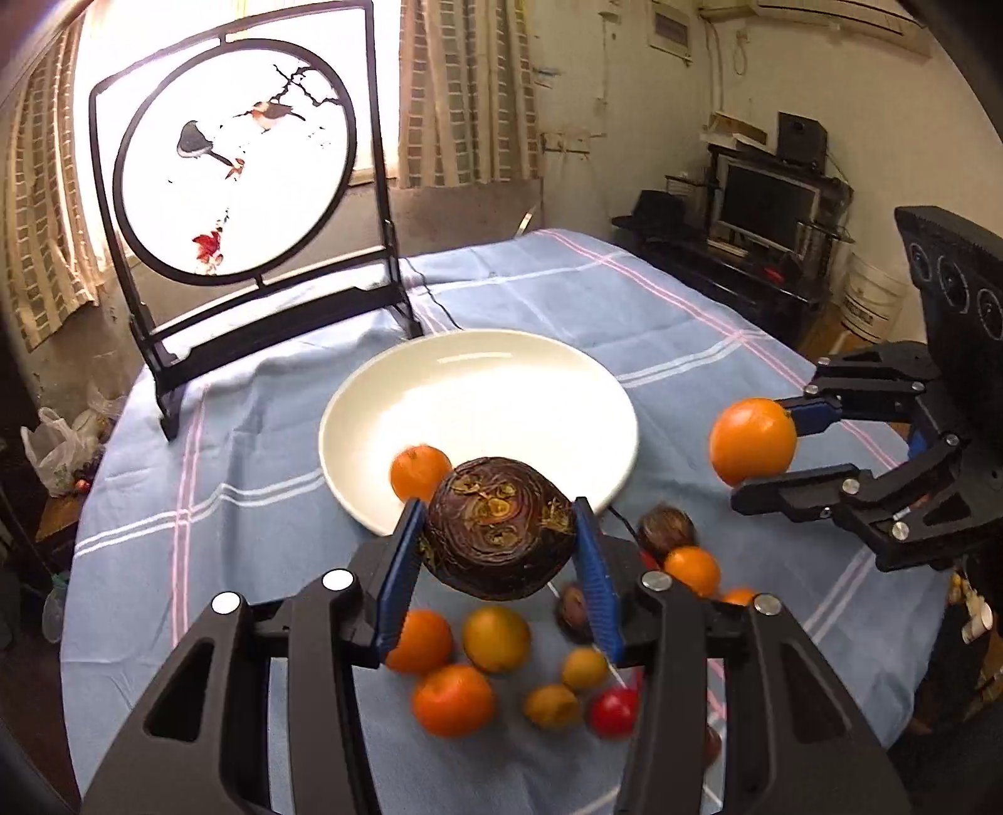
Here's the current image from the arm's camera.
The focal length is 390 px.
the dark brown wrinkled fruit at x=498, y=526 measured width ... 4.2 cm.
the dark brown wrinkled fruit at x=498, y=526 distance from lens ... 9.9 cm.
